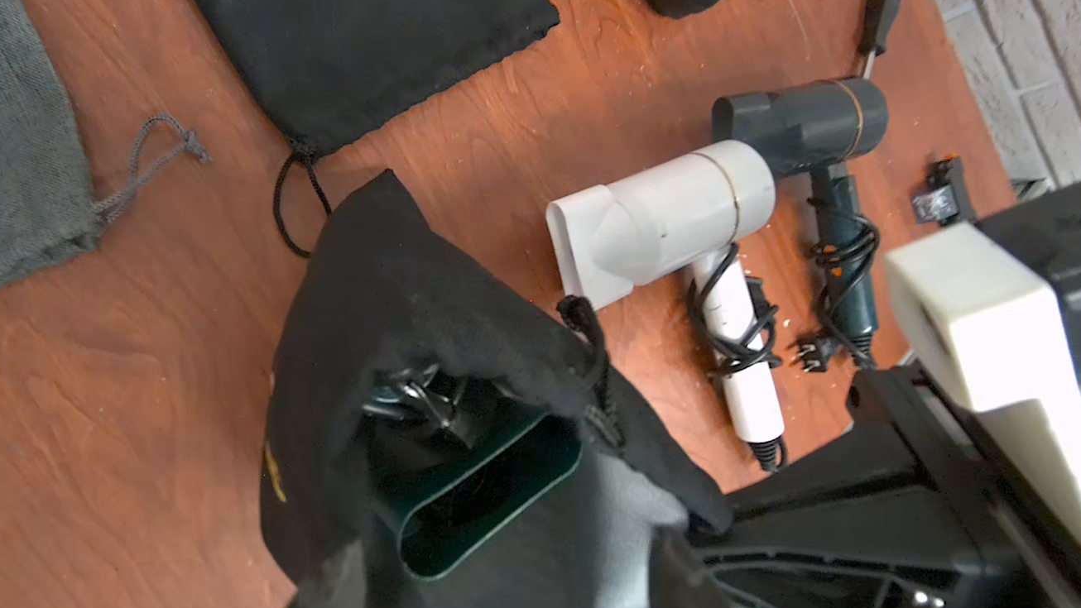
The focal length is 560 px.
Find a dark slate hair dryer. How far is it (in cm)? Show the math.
Pixel: (803, 119)
Endpoints: (794, 87), (808, 170)
Apparent size = sqrt((808 - 794)**2 + (170 - 87)**2) = 84 px
Actual size ~ 6.0 cm
Distance from the camera = focal length * actual size / apparent size = 560 * 6.0 / 84 = 40.0 cm
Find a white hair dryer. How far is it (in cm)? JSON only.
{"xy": [666, 227], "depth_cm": 33.4}
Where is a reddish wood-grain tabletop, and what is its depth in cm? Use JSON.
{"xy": [29, 450], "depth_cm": 24.4}
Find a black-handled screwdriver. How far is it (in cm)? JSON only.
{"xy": [880, 11], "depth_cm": 54.6}
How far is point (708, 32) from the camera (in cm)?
46.3
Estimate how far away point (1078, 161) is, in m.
0.654
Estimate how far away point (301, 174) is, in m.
0.308
